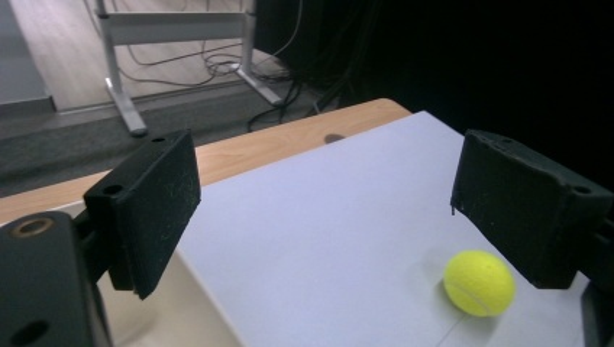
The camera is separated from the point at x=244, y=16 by 1.8m.
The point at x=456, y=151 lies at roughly 0.6m from the camera.
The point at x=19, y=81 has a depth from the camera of 1.3m.
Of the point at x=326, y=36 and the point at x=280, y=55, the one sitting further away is the point at x=280, y=55.
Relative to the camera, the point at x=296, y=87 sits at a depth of 2.1m.
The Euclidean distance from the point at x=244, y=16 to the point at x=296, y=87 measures 0.5m.
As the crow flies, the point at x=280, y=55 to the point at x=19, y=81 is 1.3m.
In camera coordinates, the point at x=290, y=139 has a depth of 0.6m.
